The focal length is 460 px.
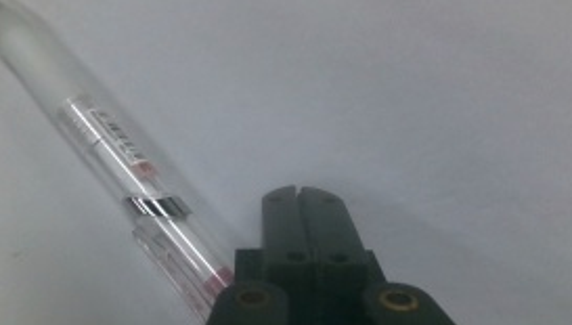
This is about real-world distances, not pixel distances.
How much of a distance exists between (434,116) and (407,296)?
0.067 m

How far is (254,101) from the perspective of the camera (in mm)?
128

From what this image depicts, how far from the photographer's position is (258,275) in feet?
0.268

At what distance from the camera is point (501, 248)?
0.375ft

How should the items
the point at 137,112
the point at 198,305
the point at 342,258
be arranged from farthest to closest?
the point at 137,112 → the point at 198,305 → the point at 342,258

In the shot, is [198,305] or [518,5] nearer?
[198,305]

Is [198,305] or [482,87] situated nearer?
[198,305]

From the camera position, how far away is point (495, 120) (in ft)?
0.413

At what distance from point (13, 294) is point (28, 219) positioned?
0.065 feet

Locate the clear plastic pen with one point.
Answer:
(114, 162)

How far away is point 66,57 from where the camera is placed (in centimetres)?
13.2

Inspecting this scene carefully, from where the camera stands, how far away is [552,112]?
127 millimetres

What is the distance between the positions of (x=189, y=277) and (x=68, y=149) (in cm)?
5.1

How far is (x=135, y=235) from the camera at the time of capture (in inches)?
4.51

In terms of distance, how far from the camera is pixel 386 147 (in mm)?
123

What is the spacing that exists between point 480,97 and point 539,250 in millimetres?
43

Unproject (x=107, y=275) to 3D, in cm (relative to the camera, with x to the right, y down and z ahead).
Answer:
(-4.5, 2.9, 11.1)

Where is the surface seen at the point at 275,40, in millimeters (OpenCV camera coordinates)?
(-3, -35, 134)
